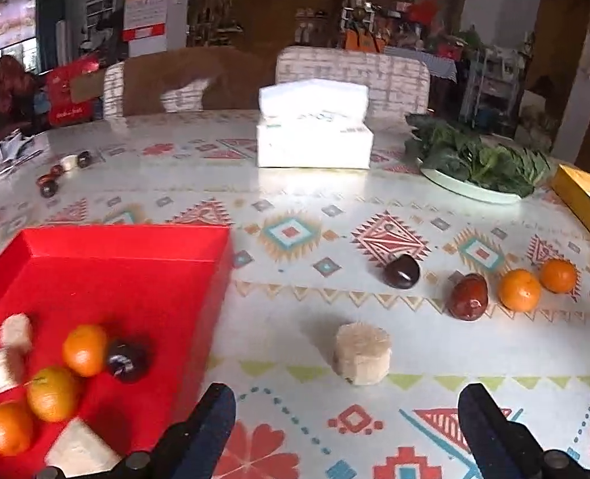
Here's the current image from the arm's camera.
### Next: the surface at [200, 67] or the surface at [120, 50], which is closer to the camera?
the surface at [200, 67]

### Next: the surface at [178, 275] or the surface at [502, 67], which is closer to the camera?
the surface at [178, 275]

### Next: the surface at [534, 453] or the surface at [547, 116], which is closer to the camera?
the surface at [534, 453]

